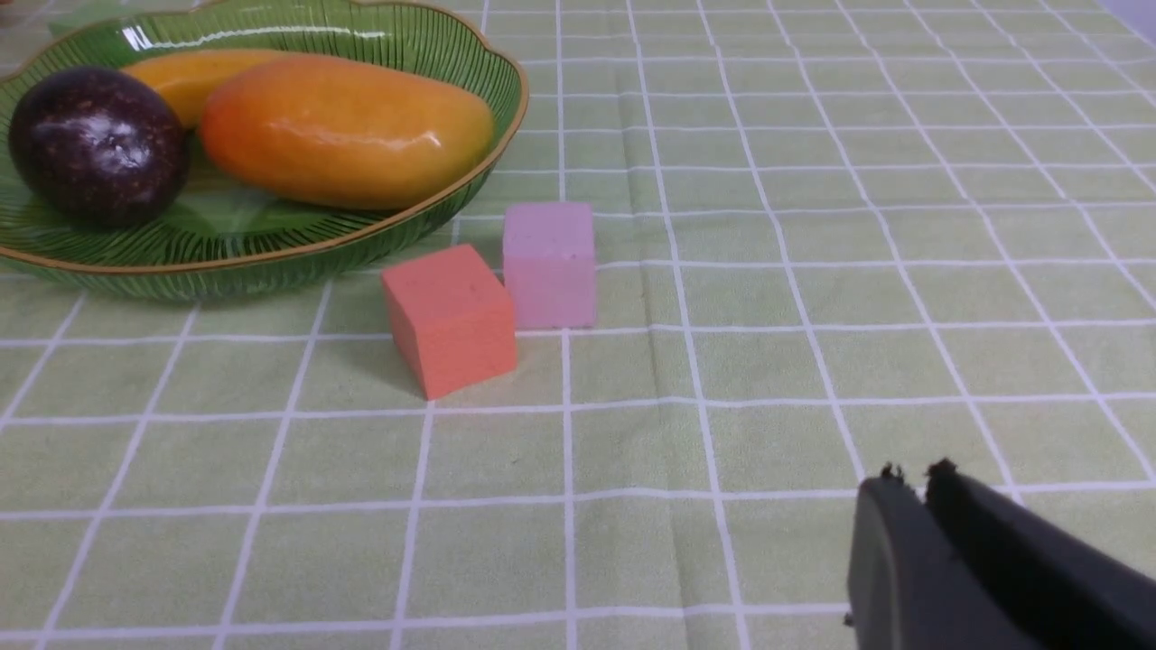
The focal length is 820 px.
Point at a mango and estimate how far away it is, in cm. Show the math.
Position in the image: (347, 134)
Opposite edges: (205, 106), (479, 162)
Apparent span = √((479 - 205)² + (162 - 106)²) = 280 px
Real span ≈ 12.0 cm
Distance from the camera = focal length × real span / apparent span = 820 × 12.0 / 280 = 35.1 cm
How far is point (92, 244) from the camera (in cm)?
35.0
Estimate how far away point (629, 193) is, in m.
0.392
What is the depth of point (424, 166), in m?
0.338
